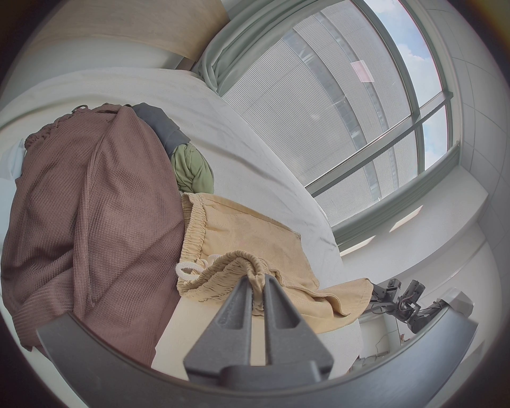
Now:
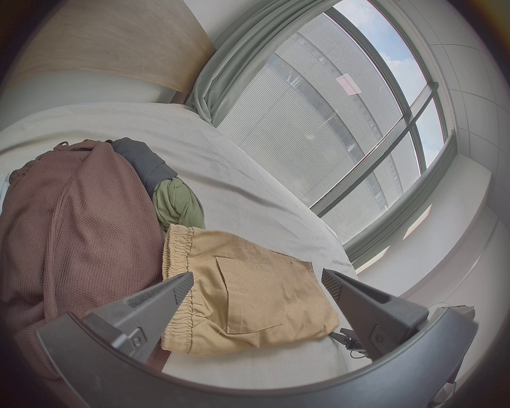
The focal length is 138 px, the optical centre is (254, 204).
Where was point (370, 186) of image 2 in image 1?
[367, 175]
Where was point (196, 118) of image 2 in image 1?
[203, 86]
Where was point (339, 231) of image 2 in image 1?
[329, 213]
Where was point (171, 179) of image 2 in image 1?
[186, 144]
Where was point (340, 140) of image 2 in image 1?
[345, 125]
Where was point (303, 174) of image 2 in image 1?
[303, 153]
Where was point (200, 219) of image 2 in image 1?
[210, 181]
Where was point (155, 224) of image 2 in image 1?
[174, 182]
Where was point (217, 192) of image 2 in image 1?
[223, 160]
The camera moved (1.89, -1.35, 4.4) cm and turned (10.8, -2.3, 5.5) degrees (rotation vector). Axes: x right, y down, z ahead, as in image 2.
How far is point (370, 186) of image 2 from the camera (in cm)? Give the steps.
Same point in image 1: (367, 175)
Lens distortion: too large to triangulate
Estimated depth ~ 122.7 cm
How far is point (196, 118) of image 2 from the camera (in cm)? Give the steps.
Same point in image 1: (203, 86)
Lens distortion: too large to triangulate
Estimated depth ~ 77.1 cm
